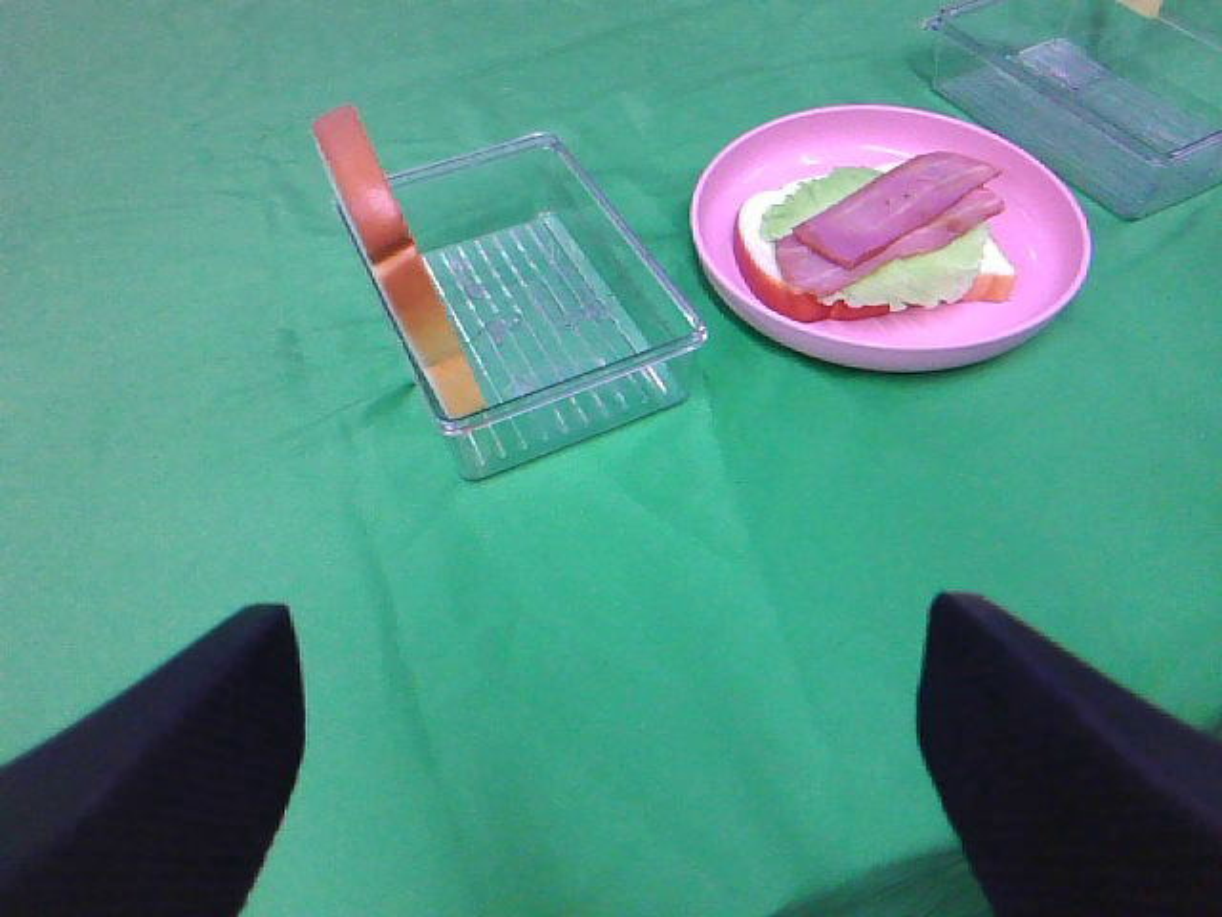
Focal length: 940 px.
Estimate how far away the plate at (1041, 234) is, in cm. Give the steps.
Physical size ≈ 20.8 cm
Edge pixels: (694, 238), (1089, 238)
Apparent size = 1089 - 694 = 395 px
Depth = focal length × physical size / apparent size = 940 × 20.8 / 395 = 49.5 cm
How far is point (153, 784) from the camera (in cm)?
8.5
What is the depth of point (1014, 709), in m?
0.097
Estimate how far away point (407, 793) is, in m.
0.353
